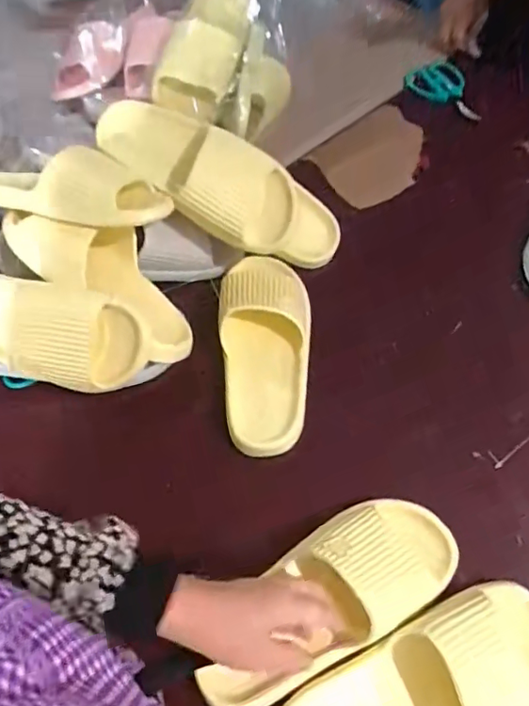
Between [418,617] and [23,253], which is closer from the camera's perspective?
[418,617]

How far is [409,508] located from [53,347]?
1.252 feet

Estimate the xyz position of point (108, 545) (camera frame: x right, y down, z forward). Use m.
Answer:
(-0.110, 0.136, 0.379)

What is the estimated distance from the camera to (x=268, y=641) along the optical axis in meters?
0.406

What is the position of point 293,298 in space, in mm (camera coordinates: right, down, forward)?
(32, -61, 603)

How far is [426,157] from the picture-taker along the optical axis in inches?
28.62

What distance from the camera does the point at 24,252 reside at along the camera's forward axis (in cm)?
57.4

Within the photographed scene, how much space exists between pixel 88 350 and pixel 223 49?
0.537m

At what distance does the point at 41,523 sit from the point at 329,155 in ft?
2.181

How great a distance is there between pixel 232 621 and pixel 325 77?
1318 millimetres

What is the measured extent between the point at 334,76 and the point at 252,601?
4.314ft

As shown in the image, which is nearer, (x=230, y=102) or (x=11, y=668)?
(x=11, y=668)

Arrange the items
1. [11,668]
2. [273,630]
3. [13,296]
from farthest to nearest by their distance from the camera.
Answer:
[13,296]
[273,630]
[11,668]

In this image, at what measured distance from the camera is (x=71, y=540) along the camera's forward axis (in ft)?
1.230

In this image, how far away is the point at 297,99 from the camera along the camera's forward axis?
4.525 feet

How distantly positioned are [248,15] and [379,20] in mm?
619

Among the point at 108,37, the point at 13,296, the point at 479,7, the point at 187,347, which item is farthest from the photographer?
the point at 479,7

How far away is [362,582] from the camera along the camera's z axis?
1.490 feet

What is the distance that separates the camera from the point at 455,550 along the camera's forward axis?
0.502 meters

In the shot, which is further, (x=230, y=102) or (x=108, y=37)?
(x=108, y=37)

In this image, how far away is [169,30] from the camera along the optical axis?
762 mm

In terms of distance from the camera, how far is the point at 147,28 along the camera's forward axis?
0.771 meters

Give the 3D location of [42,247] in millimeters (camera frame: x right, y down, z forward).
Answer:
(-235, -112, 568)
